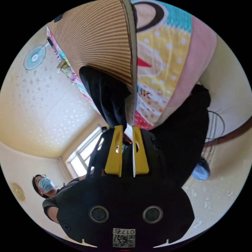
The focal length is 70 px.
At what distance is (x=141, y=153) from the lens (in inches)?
2.90

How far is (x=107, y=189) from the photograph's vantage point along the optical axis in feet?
0.134

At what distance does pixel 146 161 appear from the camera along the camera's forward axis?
0.067 meters

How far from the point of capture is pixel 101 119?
183.1cm
